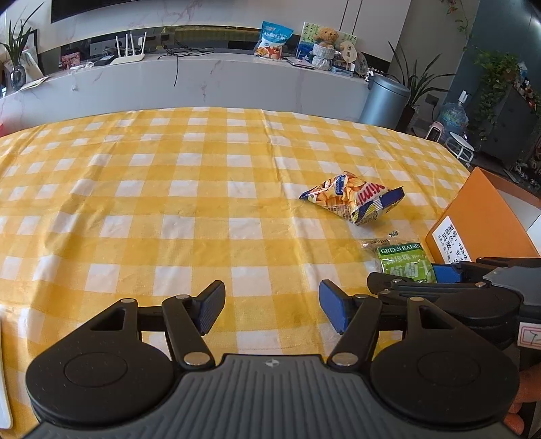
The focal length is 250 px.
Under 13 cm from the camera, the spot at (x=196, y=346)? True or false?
True

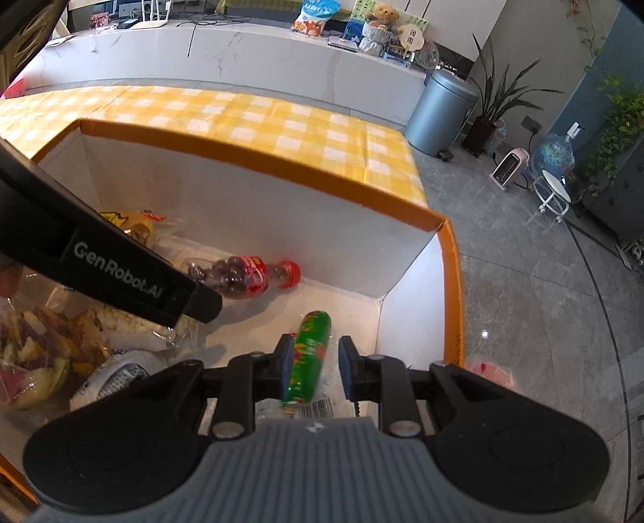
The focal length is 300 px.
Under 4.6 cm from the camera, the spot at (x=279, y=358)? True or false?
False

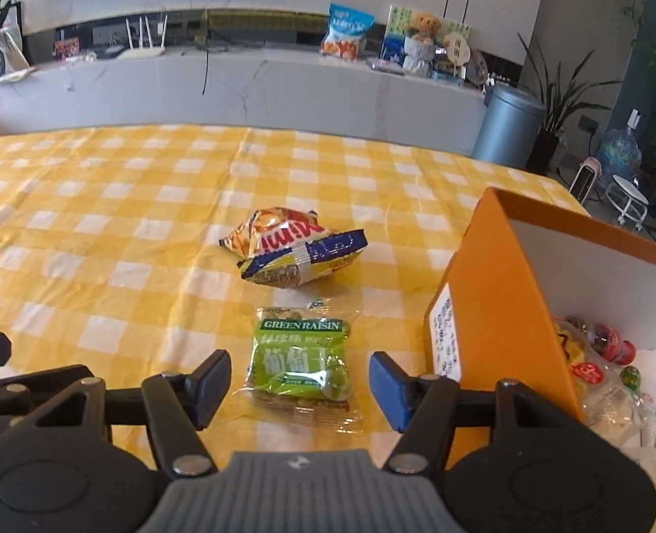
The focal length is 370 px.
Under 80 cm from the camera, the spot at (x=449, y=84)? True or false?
False

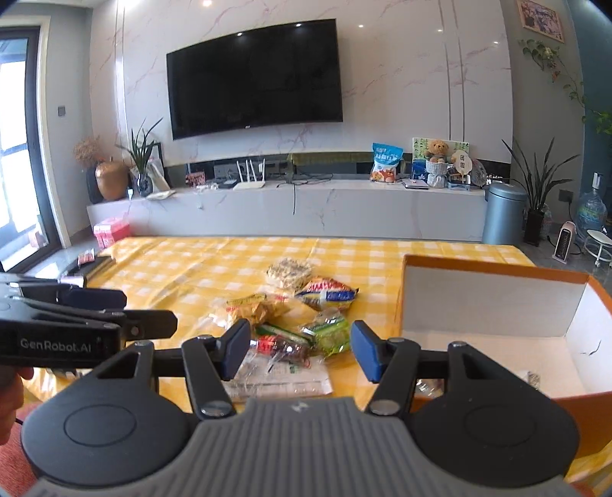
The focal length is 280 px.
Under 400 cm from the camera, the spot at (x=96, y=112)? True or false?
True

